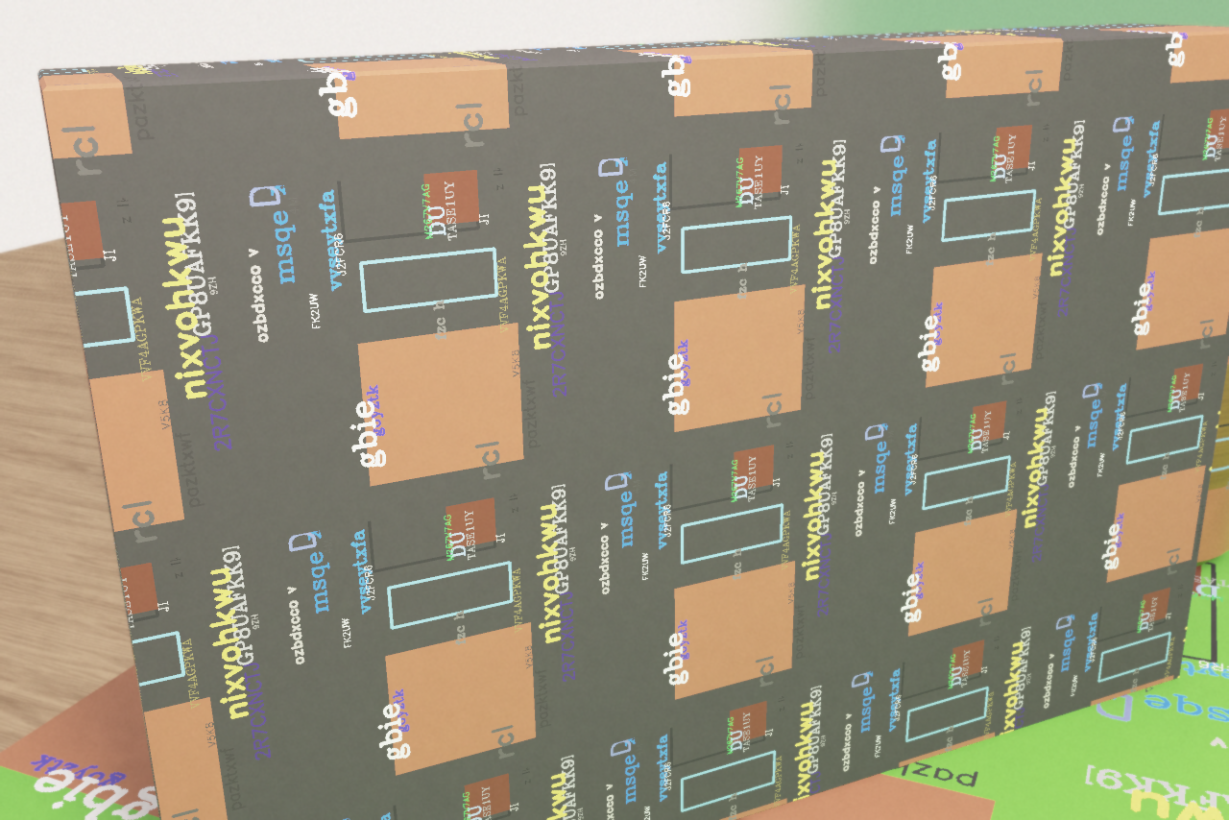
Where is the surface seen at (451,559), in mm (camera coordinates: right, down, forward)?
(-36, 33, 276)

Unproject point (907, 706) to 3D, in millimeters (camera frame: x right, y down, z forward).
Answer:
(82, 83, 350)

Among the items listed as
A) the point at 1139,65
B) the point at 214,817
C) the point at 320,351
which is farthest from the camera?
the point at 1139,65

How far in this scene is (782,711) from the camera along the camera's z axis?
0.331 meters

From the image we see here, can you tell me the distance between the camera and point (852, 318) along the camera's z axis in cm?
30.2

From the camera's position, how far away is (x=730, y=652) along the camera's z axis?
31.7 centimetres

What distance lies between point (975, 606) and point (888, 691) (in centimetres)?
3.4

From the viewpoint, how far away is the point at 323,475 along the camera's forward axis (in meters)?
0.258

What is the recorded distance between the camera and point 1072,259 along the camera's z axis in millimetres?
326

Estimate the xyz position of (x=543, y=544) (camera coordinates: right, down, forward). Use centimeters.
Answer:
(-1.6, 3.1, 28.5)

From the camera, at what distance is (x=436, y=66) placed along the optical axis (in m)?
0.246

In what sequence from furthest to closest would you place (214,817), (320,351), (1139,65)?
(1139,65) → (214,817) → (320,351)

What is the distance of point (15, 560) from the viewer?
2.410 m

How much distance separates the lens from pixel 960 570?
34.3 cm

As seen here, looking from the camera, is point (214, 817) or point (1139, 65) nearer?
point (214, 817)

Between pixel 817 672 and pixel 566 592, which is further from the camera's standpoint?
pixel 817 672

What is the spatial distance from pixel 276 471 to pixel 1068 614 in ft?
0.778

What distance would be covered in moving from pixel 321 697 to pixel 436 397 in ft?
0.234

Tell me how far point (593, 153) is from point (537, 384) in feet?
0.167

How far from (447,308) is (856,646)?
0.498 feet

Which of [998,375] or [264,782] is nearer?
[264,782]

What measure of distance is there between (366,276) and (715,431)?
93 mm

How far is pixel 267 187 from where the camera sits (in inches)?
9.28
